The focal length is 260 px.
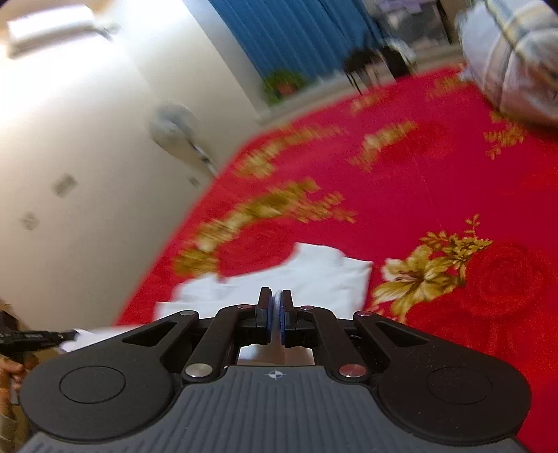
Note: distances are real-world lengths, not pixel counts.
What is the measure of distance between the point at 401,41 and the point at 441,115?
1351 mm

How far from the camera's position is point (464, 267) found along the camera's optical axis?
0.320m

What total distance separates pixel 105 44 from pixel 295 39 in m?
1.864

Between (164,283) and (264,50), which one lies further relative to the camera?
(264,50)

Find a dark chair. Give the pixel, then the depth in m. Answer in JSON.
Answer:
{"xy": [366, 62], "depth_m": 1.614}

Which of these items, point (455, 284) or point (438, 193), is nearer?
point (455, 284)

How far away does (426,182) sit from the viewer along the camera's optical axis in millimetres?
514

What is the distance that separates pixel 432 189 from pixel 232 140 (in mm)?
2053

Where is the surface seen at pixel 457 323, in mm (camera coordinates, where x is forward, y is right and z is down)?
(269, 238, 120)

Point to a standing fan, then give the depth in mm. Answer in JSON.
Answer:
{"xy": [174, 128], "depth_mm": 1911}

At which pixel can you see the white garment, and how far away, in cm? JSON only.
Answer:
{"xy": [314, 278], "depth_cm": 45.9}

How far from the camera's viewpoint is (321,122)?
4.142 ft

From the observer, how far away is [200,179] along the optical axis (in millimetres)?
2404

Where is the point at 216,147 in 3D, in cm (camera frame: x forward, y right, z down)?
(230.8, -55.9, -80.3)

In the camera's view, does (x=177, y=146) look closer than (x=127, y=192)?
No

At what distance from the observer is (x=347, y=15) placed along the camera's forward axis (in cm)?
174.1

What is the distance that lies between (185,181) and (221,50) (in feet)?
4.052

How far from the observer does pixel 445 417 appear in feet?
0.115

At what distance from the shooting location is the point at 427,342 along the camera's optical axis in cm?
6.5

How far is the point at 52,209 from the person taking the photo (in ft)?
3.817
